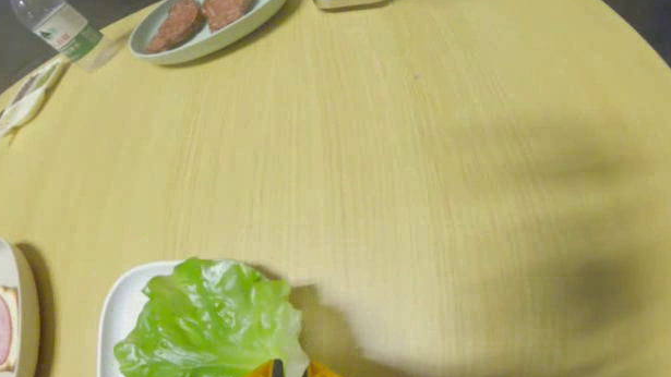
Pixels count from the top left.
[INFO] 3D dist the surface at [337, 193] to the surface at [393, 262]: 2.5 in
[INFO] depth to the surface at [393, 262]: 7.9 in
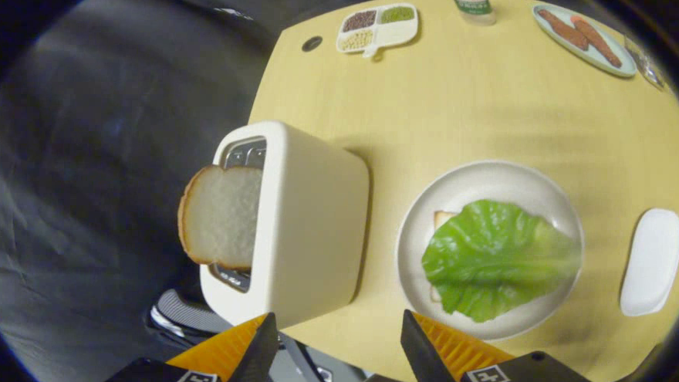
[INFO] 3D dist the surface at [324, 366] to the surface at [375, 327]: 22.2 in
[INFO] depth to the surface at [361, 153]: 13.9 in
